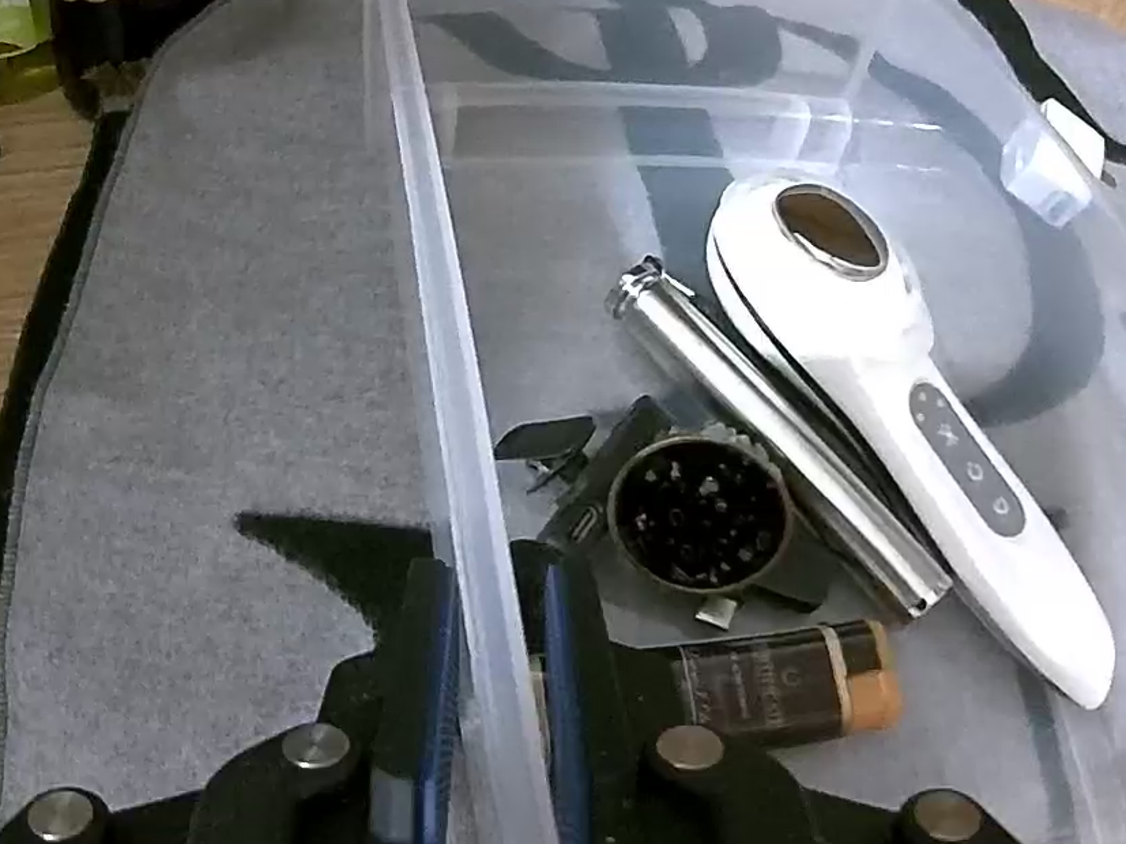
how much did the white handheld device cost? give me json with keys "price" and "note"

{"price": null, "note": "can't tell the price from a photo"}

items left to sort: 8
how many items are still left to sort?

there are 8 items left to sort.

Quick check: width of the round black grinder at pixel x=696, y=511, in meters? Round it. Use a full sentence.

The physical width of the round black grinder at pixel x=696, y=511 comes out to 0.03 m.

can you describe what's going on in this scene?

a clear plastic bin sits on a grey cloth with black markings, and a gripper with blue-lined jaws is around one of its edges. inside the bin are a white handheld device with buttons, a shiny metal tube, a round container with dark bits in it, and a few other small dark items. there's also a dark brown item with an orange end.

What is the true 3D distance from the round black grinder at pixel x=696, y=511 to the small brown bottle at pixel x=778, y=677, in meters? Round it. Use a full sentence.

The distance of the round black grinder at pixel x=696, y=511 from the small brown bottle at pixel x=778, y=677 is about 0.04 m.

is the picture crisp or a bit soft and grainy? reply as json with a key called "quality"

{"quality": "a bit soft and grainy"}

